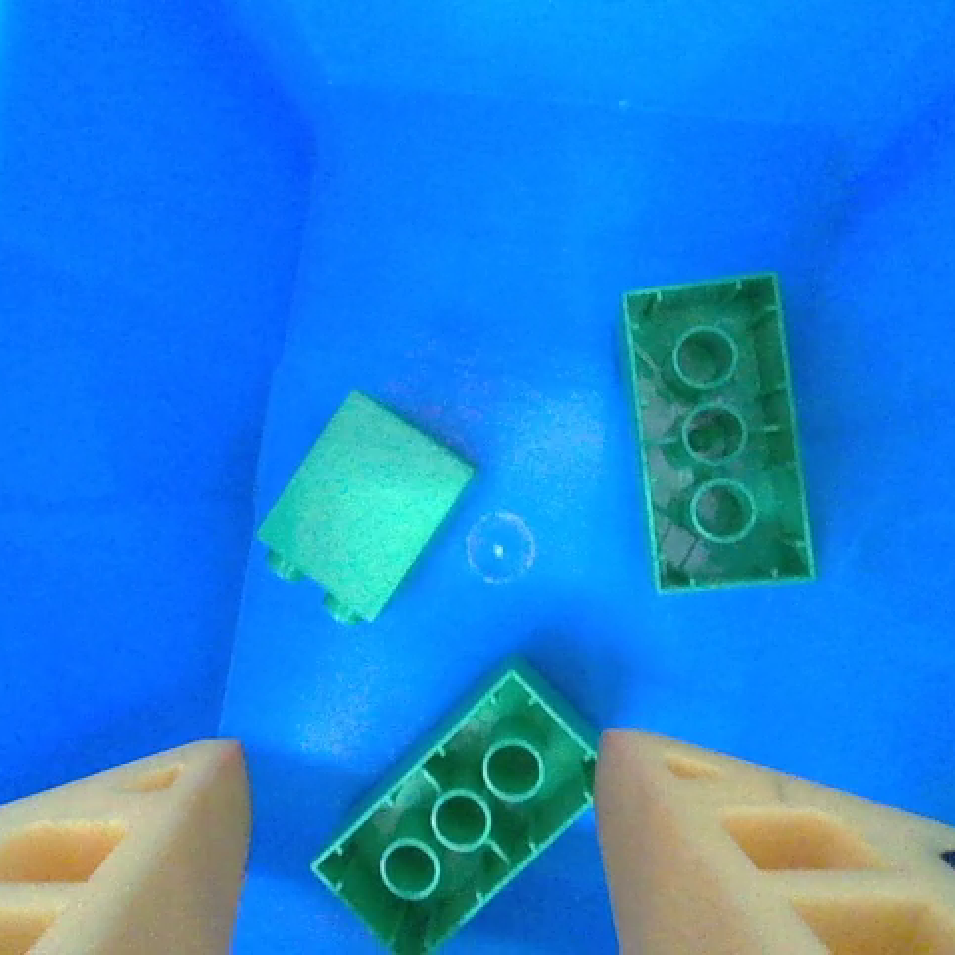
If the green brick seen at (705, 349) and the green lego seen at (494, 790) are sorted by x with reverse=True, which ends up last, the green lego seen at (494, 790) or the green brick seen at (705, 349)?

The green lego.

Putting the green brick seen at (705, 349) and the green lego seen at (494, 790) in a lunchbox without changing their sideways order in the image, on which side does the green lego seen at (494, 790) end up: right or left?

Left.

